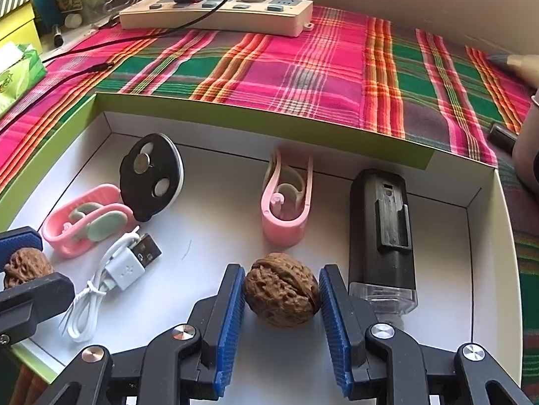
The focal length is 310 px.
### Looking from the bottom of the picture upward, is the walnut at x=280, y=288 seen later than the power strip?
no

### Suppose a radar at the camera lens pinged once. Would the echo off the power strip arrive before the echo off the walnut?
no

